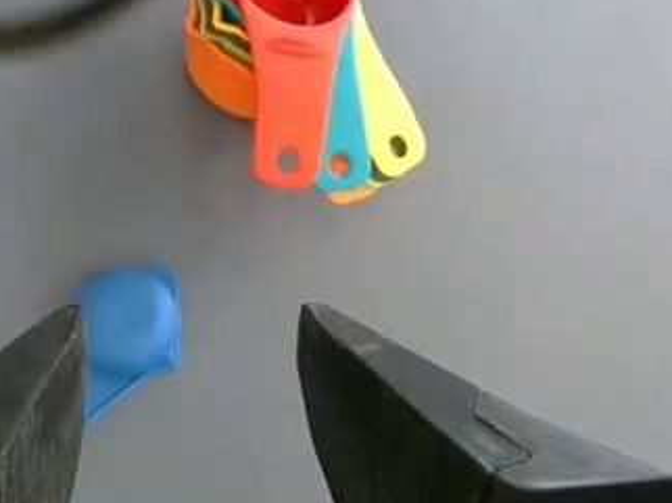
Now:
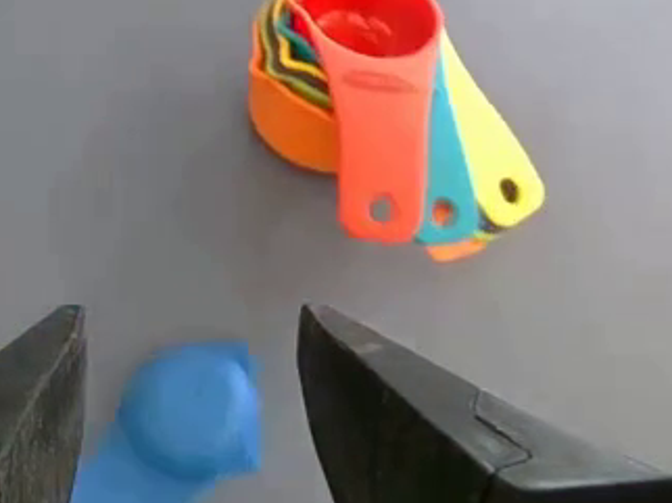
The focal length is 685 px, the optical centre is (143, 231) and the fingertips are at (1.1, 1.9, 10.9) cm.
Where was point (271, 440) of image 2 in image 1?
[189, 346]
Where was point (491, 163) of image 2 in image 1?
[384, 122]
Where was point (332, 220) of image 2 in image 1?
[247, 164]
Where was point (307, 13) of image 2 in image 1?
out of view
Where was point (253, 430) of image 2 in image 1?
[175, 339]
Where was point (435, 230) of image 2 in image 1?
[332, 179]
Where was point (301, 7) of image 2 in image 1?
out of view
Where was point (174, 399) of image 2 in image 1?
[107, 314]
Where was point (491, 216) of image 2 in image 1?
[381, 167]
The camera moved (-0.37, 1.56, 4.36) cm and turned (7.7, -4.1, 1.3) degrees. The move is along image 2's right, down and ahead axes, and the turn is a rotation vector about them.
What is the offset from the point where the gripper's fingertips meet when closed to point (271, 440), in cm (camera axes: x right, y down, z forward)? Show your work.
Match in image 1: (189, 346)
Lens distortion: small
Without the rotation = (189, 346) rotated by (-7.7, 4.1, -1.3) degrees = (245, 443)
Shift in x = 245 − 271 = -26 px
Pixels from centre = 245 − 143 = 102 px
Depth = (focal length × move right − pixels from centre × move ahead) ÷ shift = (685 × (-0.37) − 102 × 4.36) ÷ (-26) = (-253.45 − 444.72) ÷ (-26) = -698.17 ÷ (-26) = 26.9 cm
Right of the camera = (x − centre x) × depth ÷ focal length = (271 − 143) × 26.9 ÷ 685 = 5.0 cm
Down from the camera = (y − centre y) × depth ÷ focal length = (440 − 231) × 26.9 ÷ 685 = 8.2 cm
From the fingertips = (right, down, depth) − fingertips = (5.0, 8.2, 26.9) − (1.1, 1.9, 10.9) = (3.9, 6.3, 16.0) cm
Between the fingers? no
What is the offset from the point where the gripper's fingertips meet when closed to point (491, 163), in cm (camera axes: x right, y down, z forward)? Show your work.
Match in image 1: (384, 122)
Lens distortion: small
Without the rotation = (384, 122) rotated by (-7.7, 4.1, -1.3) degrees = (436, 207)
Shift in x = 436 − 491 = -55 px
Pixels from centre = 436 − 143 = 293 px
Depth = (focal length × move right − pixels from centre × move ahead) ÷ shift = (685 × (-0.37) − 293 × 4.36) ÷ (-55) = (-253.45 − 1277.48) ÷ (-55) = -1530.93 ÷ (-55) = 27.8 cm
Right of the camera ≈ 14.3 cm
Down from the camera ≈ -2.8 cm
From the fingertips = (right, down, depth) − fingertips = (14.3, -2.8, 27.8) − (1.1, 1.9, 10.9) = (13.2, -4.7, 16.9) cm
Between the fingers? no
